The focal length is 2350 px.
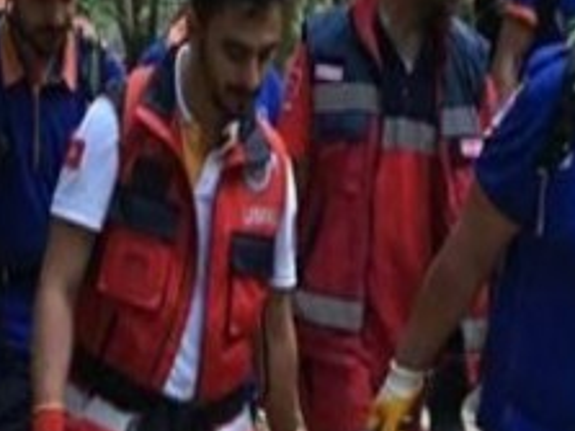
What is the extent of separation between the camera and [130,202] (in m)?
4.72

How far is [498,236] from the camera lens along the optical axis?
4.54 metres

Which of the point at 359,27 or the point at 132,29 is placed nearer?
the point at 359,27

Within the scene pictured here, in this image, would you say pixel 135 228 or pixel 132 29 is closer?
pixel 135 228

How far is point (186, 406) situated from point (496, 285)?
69 centimetres

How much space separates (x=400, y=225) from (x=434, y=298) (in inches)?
43.0

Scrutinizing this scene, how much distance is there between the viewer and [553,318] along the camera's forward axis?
4.53 m

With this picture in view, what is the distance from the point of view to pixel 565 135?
4.42 metres

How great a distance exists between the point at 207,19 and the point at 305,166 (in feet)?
3.68

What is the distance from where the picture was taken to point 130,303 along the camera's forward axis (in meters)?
4.74

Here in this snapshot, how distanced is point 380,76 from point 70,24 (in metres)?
0.79

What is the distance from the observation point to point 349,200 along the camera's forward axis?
5.77m

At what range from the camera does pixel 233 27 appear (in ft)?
15.3

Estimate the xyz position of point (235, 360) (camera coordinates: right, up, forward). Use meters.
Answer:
(-0.11, -0.30, 4.94)

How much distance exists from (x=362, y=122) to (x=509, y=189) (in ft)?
4.28

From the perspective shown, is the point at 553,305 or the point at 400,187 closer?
the point at 553,305

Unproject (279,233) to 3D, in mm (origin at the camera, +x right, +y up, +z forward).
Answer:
(-16, -38, 4918)

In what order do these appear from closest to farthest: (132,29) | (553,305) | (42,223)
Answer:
(553,305)
(42,223)
(132,29)

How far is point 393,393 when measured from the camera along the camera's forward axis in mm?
4971

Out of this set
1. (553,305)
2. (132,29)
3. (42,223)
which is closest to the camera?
(553,305)

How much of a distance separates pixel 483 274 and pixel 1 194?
4.60 feet

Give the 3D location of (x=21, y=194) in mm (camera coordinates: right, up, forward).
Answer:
(-625, 48, 5511)

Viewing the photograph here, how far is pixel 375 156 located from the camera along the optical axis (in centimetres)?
575
